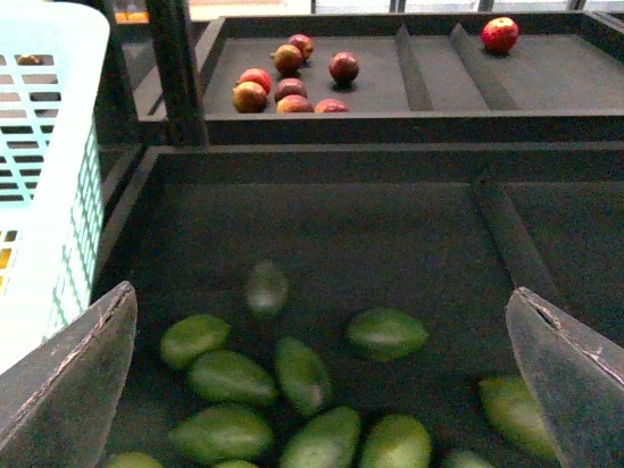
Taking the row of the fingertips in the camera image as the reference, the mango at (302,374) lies below it.
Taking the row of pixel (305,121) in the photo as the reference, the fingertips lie below it.
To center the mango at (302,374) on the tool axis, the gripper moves 0.4 in to the right and 12.2 in down.
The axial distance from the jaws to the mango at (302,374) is 9.1 in.
